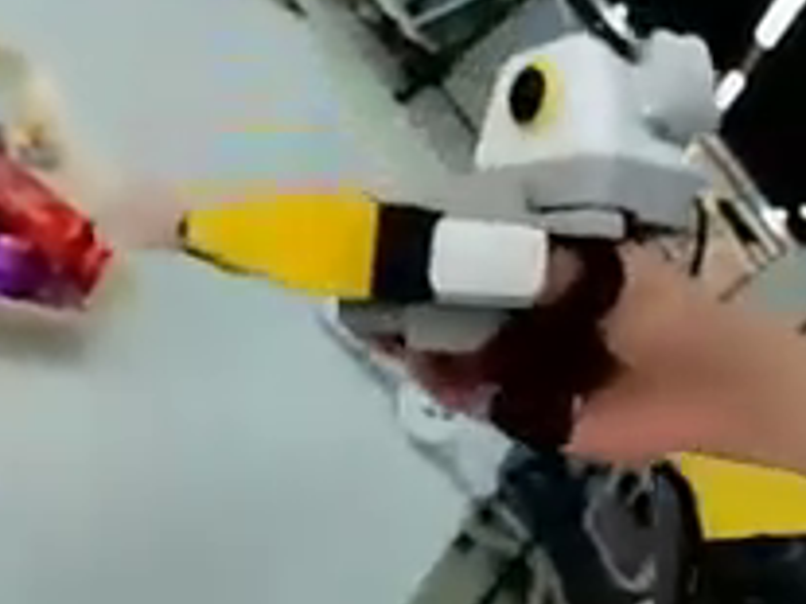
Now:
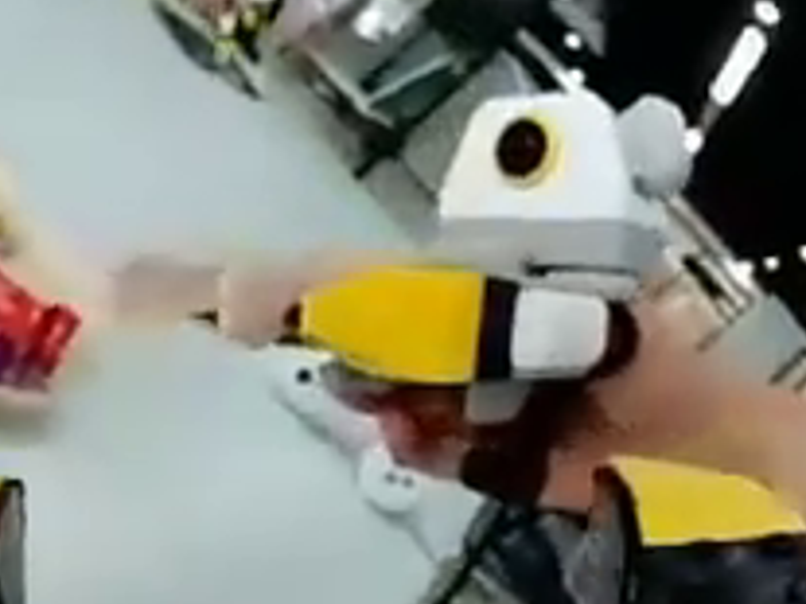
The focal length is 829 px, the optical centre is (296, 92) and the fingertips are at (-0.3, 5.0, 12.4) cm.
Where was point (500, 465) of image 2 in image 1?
[527, 410]
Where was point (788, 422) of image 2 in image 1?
out of view
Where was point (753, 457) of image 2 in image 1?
[779, 417]
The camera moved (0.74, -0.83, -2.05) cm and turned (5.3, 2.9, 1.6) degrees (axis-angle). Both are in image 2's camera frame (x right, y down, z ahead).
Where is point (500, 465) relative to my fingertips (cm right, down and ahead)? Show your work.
Same point in image 1: (527, 410)
Lens distortion: too large to triangulate
Estimated depth ≈ 27.0 cm
Right of the camera ≈ 7.3 cm
Down from the camera ≈ 13.4 cm
Offset = (right, down, depth) - fingertips = (7.3, 13.4, 27.0) - (-0.3, 5.0, 12.4) = (7.6, 8.4, 14.6) cm
Between the fingers? no
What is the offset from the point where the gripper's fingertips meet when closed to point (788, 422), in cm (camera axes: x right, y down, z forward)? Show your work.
Same point in image 1: out of view, so can't triangulate
Estimated depth ≈ 25.9 cm
Right of the camera ≈ 18.9 cm
Down from the camera ≈ 12.6 cm
Offset = (right, down, depth) - fingertips = (18.9, 12.6, 25.9) - (-0.3, 5.0, 12.4) = (19.2, 7.6, 13.5) cm
Between the fingers? no
